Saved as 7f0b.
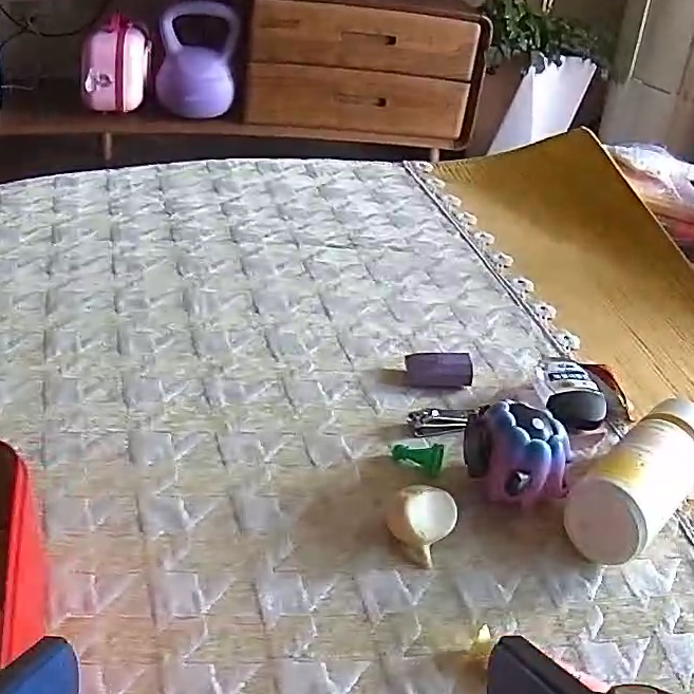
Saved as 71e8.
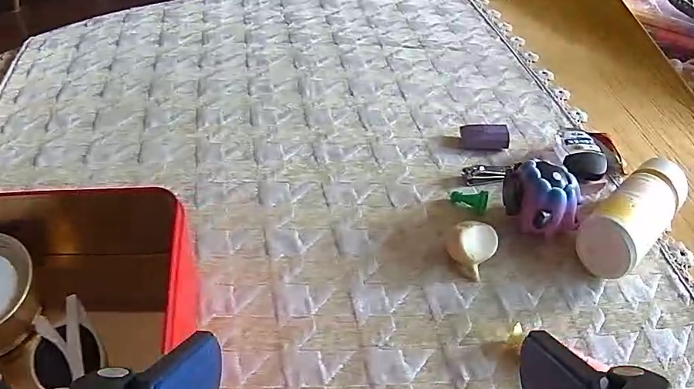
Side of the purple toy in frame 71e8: right.
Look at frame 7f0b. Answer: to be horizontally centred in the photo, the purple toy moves left.
